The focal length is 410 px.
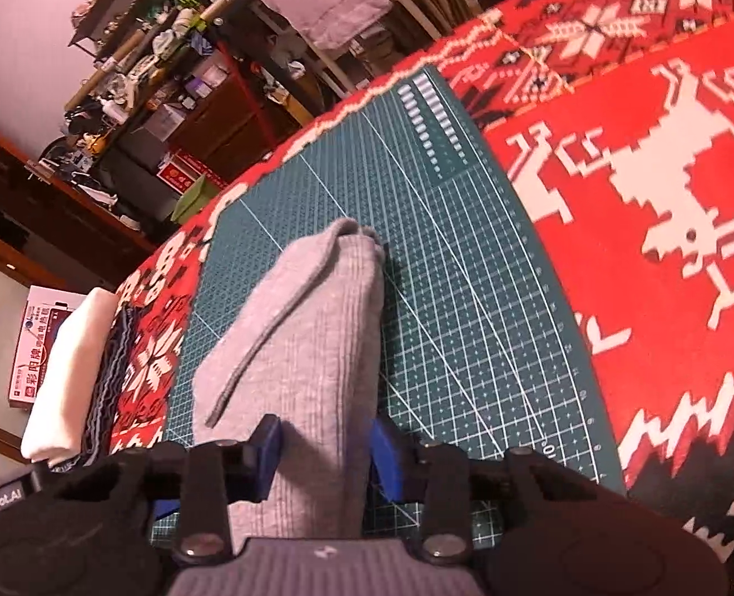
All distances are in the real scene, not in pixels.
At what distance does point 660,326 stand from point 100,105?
2.305 metres

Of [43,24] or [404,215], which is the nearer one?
[404,215]

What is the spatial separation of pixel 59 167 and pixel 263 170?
2024 mm

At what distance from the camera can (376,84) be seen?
1.343ft

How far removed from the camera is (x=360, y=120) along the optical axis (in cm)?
37.5

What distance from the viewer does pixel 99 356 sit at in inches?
15.94

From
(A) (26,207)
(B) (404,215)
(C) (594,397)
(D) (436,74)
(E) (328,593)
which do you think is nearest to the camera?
(E) (328,593)

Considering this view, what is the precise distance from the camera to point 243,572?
4.5 cm

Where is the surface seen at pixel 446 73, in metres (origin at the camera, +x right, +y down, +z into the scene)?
(0.076, -0.202, 0.329)

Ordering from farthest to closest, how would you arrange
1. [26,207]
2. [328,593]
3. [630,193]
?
[26,207]
[630,193]
[328,593]

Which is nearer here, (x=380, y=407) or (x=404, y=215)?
(x=380, y=407)

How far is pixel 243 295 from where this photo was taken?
0.326 metres

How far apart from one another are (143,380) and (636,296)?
0.416 m

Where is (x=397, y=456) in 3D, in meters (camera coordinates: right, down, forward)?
(0.008, 0.036, 0.089)

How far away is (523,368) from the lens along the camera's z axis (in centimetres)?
15.6

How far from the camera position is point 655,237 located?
14.5 centimetres

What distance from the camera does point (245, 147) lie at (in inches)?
70.60

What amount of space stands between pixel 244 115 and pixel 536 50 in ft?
5.451

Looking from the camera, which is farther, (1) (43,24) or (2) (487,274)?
(1) (43,24)

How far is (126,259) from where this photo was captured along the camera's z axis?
2.392m

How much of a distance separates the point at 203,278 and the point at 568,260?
1.139ft

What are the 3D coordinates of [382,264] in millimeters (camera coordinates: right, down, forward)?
(9, -18, 221)
